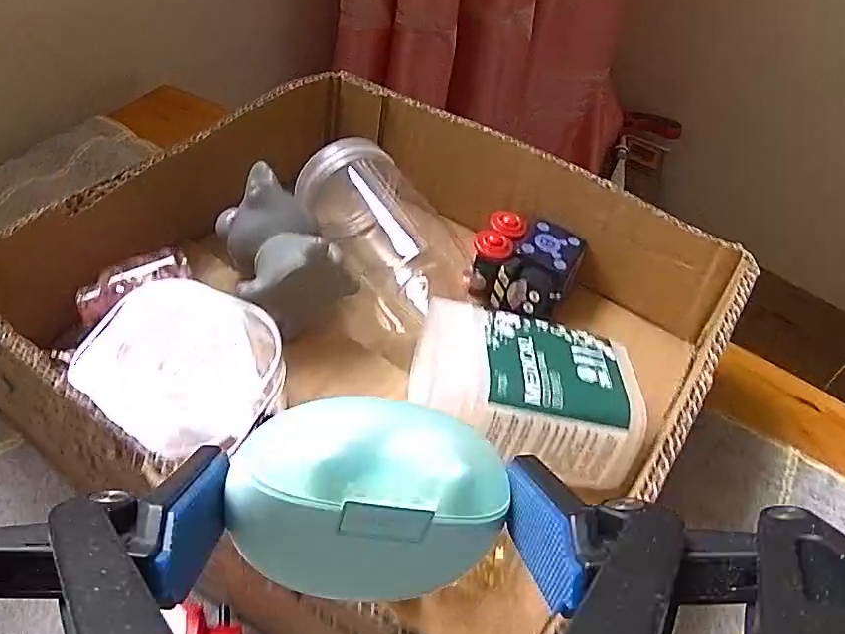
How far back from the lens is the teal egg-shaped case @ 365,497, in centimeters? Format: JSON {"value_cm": 12.2}
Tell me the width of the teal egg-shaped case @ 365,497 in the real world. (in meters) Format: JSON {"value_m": 0.049}
